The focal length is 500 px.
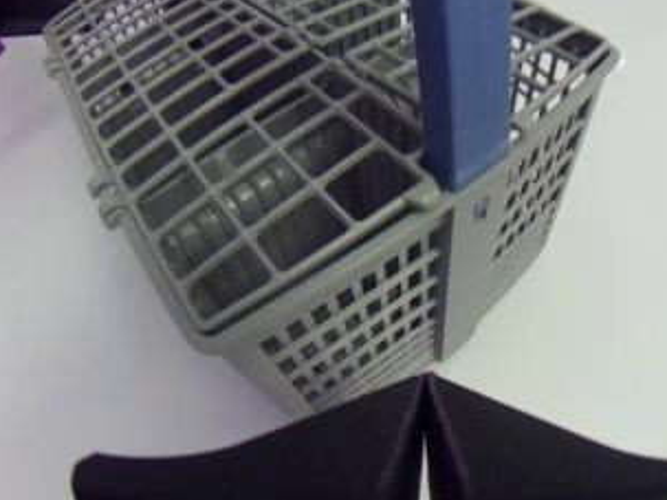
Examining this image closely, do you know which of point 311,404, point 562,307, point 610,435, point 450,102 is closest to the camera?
point 450,102

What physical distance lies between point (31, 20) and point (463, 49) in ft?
0.817

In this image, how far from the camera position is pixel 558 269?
0.733ft

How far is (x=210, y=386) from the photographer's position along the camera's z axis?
0.223 meters

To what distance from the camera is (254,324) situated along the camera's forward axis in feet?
0.316

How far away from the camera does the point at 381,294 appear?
0.118 metres

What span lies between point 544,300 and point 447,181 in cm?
13.9

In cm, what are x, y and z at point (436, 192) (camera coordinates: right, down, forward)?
(2.2, -1.2, 10.4)

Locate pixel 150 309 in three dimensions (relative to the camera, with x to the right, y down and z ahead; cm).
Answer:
(-9.7, 3.0, 25.0)

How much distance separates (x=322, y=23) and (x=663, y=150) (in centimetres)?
22.7

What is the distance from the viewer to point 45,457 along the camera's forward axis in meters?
0.215

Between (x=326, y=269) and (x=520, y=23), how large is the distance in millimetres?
104

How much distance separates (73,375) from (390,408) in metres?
0.224

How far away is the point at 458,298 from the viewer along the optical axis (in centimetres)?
14.5

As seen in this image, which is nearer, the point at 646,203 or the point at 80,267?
the point at 646,203

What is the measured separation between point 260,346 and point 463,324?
0.307 ft

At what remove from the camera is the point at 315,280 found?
9.7 cm

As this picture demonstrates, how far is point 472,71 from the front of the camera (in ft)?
0.280

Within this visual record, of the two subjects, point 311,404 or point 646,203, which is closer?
point 311,404

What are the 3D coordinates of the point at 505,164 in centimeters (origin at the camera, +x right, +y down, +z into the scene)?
(4.0, -2.0, 11.2)

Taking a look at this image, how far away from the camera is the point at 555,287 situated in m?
0.219

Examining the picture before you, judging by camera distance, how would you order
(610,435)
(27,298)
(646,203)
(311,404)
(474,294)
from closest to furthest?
(311,404) → (474,294) → (610,435) → (646,203) → (27,298)

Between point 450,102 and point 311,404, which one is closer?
point 450,102
